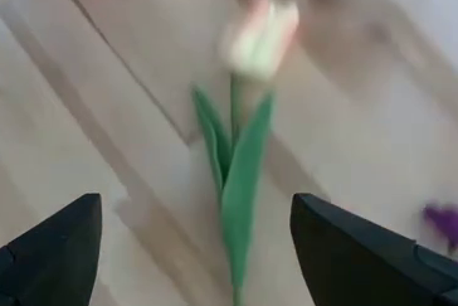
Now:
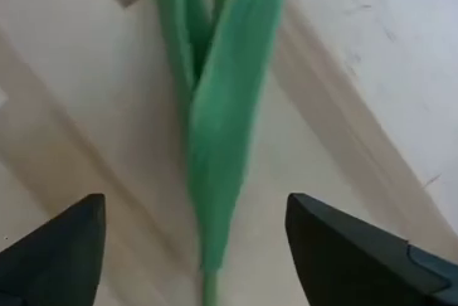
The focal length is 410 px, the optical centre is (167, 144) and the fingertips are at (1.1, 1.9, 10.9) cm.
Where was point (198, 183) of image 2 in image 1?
[227, 237]
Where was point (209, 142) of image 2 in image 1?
[231, 211]
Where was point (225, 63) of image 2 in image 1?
[237, 175]
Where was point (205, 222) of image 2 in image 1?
[232, 258]
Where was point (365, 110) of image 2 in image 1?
[325, 196]
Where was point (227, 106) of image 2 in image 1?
[239, 192]
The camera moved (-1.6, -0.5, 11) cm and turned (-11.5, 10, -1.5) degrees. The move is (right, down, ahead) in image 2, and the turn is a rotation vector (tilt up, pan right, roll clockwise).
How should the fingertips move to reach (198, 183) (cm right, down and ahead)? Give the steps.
Match in image 1: (227, 237)
Lens distortion: small
Without the rotation = (227, 237) rotated by (11.5, -10, 1.5) degrees = (153, 153)
Shift in x = 153 - 198 = -45 px
Pixels from centre = 153 - 167 = -14 px
Depth = (focal length * move right - pixels from centre * move ahead) / shift = (410 * (-1.6) - (-14) * 11) / (-45) = (-656 - (-154)) / (-45) = -502 / (-45) = 11.2 cm
Right of the camera = (x - centre x) * depth / focal length = (198 - 167) * 11.2 / 410 = 0.8 cm
Down from the camera = (y - centre y) * depth / focal length = (183 - 144) * 11.2 / 410 = 1.1 cm
Offset = (right, down, depth) - fingertips = (0.8, 1.1, 11.2) - (1.1, 1.9, 10.9) = (-0.3, -0.8, 0.3) cm
Would closing now pinch that exact spot? maybe
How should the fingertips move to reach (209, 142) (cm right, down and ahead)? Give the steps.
Match in image 1: (231, 211)
Lens distortion: small
Without the rotation = (231, 211) rotated by (11.5, -10, 1.5) degrees = (158, 128)
Shift in x = 158 - 209 = -51 px
Pixels from centre = 158 - 167 = -9 px
Depth = (focal length * move right - pixels from centre * move ahead) / shift = (410 * (-1.6) - (-9) * 11) / (-51) = (-656 - (-99)) / (-51) = -557 / (-51) = 10.9 cm
Right of the camera = (x - centre x) * depth / focal length = (209 - 167) * 10.9 / 410 = 1.1 cm
Down from the camera = (y - centre y) * depth / focal length = (142 - 144) * 10.9 / 410 = -0.1 cm
Offset = (right, down, depth) - fingertips = (1.1, -0.1, 10.9) - (1.1, 1.9, 10.9) = (0.0, -2.0, 0.0) cm
Would closing now pinch that exact spot? maybe
